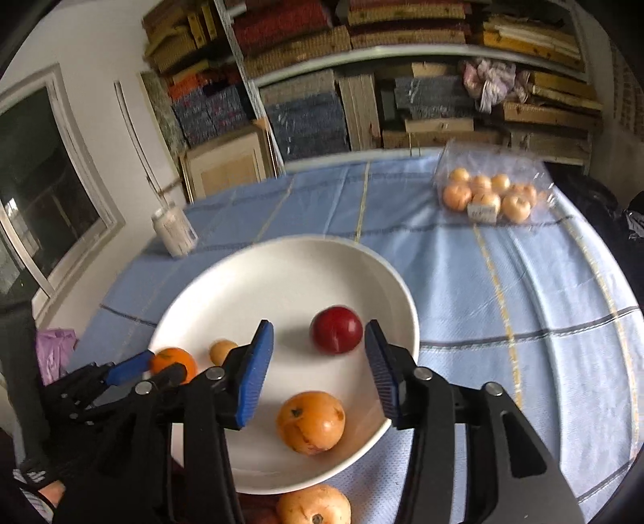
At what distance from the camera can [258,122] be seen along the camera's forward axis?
1085 mm

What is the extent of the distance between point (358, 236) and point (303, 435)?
24.9 centimetres

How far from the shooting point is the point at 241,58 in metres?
0.880

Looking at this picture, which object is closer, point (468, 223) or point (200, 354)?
point (200, 354)

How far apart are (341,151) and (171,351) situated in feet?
4.060

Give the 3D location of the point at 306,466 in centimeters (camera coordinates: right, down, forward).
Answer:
(-0.7, 12.4, 11.5)

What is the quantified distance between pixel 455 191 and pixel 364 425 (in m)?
0.302

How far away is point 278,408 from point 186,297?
172 millimetres

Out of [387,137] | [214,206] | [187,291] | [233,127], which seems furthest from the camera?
[233,127]

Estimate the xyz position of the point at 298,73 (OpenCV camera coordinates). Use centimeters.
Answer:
(-9.9, -94.0, 94.8)

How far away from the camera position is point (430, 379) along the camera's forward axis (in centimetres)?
6.7

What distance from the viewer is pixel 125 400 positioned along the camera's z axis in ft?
0.177

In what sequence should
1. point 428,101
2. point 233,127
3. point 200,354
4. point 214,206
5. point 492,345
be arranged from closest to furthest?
1. point 492,345
2. point 200,354
3. point 214,206
4. point 428,101
5. point 233,127

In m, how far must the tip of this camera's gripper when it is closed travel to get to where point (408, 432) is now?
0.101

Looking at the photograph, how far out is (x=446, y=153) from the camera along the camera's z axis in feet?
1.005

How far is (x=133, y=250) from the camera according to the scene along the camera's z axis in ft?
3.619

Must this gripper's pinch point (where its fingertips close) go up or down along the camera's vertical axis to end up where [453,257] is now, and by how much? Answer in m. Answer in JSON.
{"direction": "up", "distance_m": 0.045}

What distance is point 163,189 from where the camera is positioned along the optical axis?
1.278m

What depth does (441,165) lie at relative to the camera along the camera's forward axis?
0.990 feet

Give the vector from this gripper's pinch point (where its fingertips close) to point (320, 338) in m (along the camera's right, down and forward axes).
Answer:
(0.001, 0.018, 0.050)

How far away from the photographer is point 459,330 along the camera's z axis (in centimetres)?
18.2

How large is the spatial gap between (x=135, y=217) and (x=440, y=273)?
1499 millimetres

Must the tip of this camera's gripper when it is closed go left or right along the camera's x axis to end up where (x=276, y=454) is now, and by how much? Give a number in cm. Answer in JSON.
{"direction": "left", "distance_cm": 3.1}

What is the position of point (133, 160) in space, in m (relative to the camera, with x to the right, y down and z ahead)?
(-1.076, -0.609, 1.045)

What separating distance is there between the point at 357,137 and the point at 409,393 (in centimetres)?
127.5

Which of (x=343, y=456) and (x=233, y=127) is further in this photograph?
(x=233, y=127)
